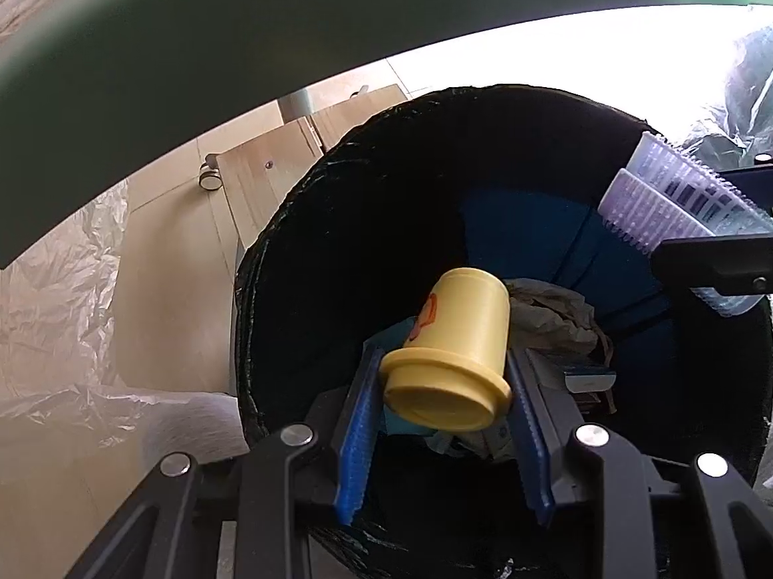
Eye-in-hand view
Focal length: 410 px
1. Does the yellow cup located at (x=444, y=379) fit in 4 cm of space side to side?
Yep
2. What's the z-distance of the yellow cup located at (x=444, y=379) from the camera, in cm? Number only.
9.2
